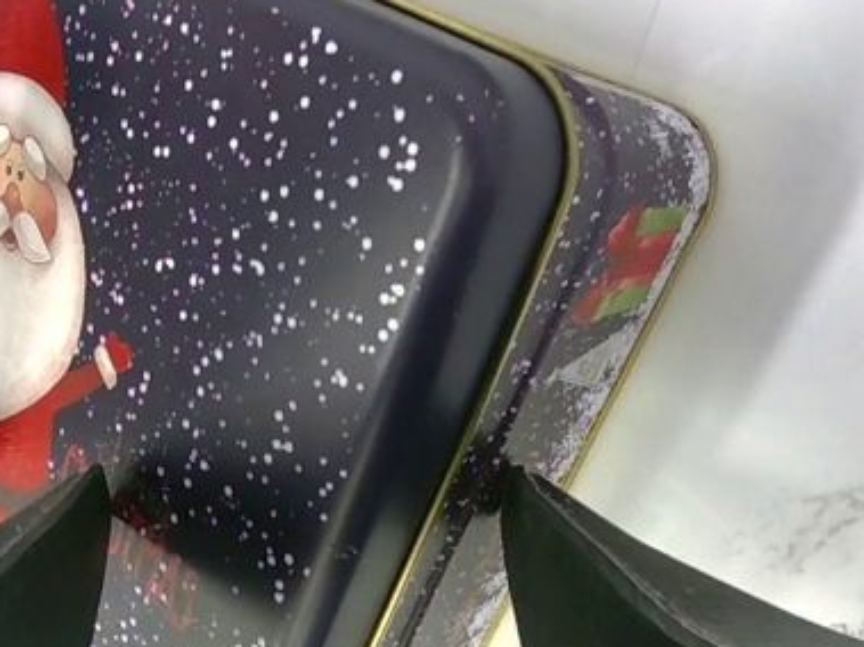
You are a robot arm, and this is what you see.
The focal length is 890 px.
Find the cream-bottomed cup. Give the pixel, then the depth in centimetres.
There isn't a cream-bottomed cup in this view.
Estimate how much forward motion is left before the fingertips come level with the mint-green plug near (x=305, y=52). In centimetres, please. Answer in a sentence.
I don't see the mint-green plug anywhere in the frame.
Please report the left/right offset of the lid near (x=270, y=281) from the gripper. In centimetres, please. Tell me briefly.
Estimate: 0.4 centimeters to the left.
